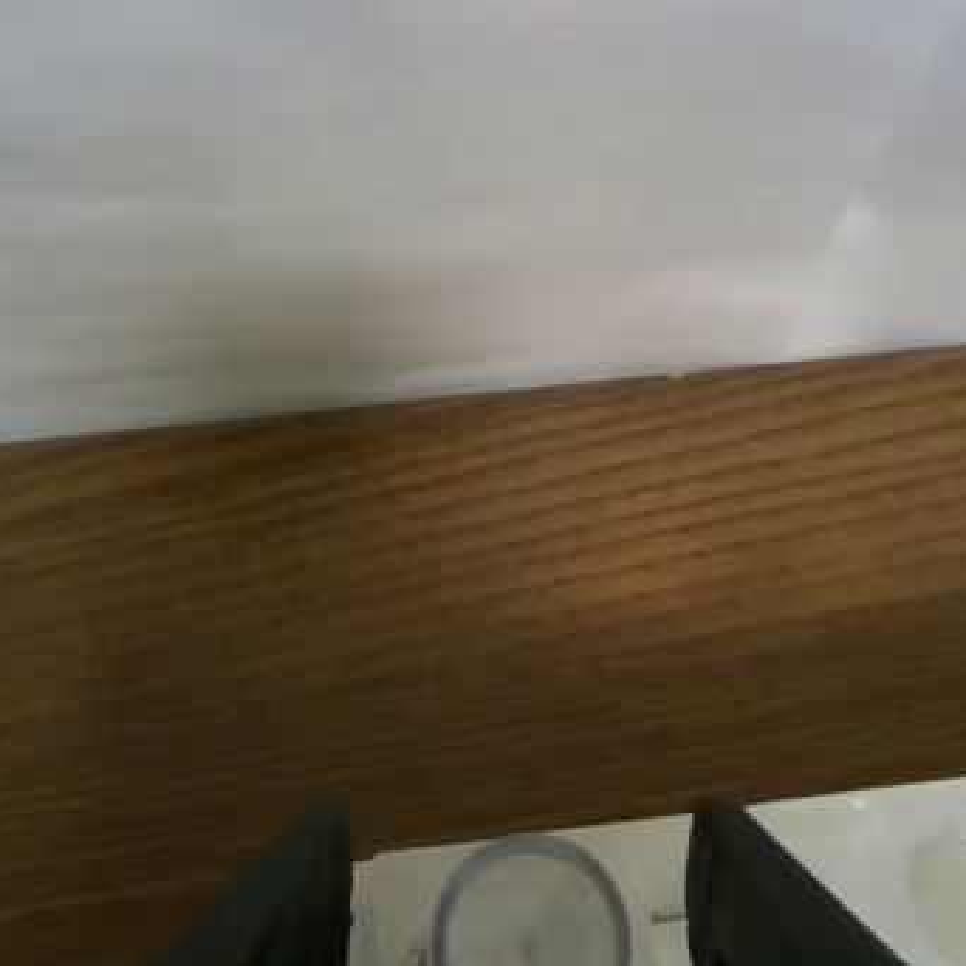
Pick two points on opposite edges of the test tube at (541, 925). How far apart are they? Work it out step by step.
Physical size: about 4.1 cm
Edges: (433, 925), (628, 925)
Size in pixels = 628 - 433 = 195 px
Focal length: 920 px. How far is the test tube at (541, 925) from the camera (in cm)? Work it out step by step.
Depth = focal length * physical size / size in pixels = 920 * 4.1 / 195 = 19.3 cm
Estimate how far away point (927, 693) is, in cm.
22.4
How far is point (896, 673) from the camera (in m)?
0.226
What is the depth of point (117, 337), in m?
0.233
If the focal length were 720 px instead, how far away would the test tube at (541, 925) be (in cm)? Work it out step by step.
Depth = focal length * physical size / size in pixels = 720 * 4.1 / 195 = 15.1 cm
